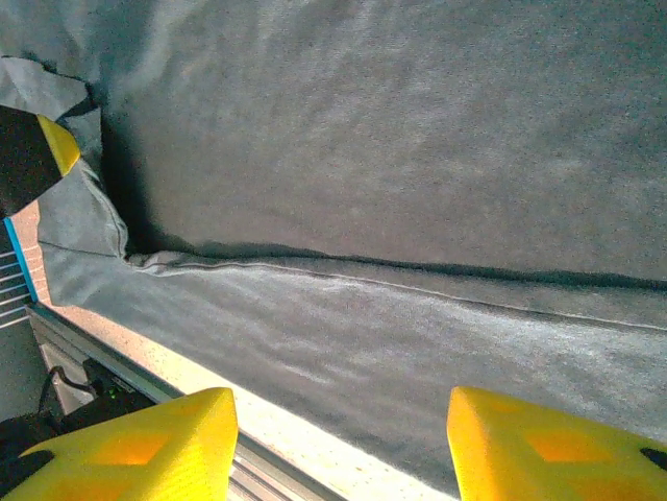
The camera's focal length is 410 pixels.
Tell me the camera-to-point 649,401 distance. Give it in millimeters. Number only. 150
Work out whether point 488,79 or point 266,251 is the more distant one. point 266,251
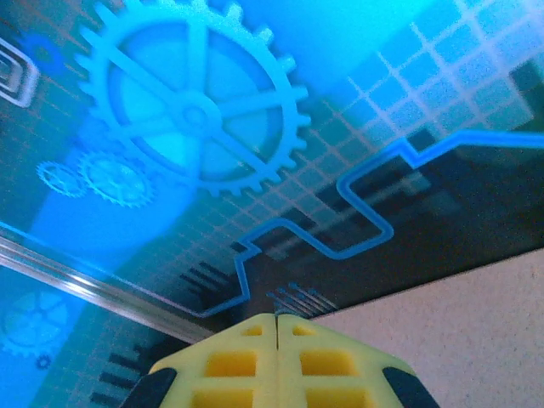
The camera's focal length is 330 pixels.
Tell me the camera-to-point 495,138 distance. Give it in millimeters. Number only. 374
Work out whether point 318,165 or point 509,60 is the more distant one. point 318,165
